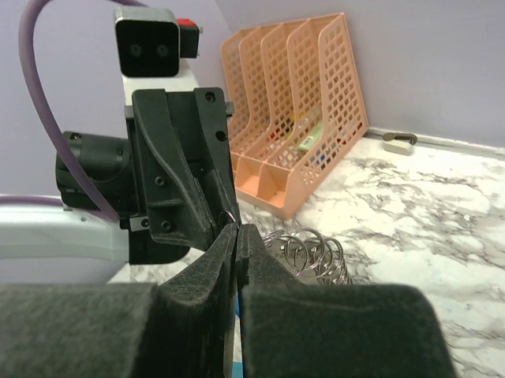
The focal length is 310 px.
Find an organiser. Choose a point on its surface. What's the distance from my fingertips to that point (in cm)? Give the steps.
Where the fingertips would meet: at (239, 228), depth ≈ 14.9 cm
Organiser: at (298, 118), depth ≈ 70.7 cm
Ahead = object depth - fingertip depth = 70.7 - 14.9 = 55.8 cm
Right of the fingertips ≈ 10.9 cm
Down from the fingertips ≈ -18.2 cm
Total distance = sqrt(ahead^2 + right^2 + down^2) = sqrt(55.8^2 + 10.9^2 + (-18.2)^2) = 59.7 cm
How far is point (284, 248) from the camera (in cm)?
56.8
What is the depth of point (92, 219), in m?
0.301
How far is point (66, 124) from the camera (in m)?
0.646
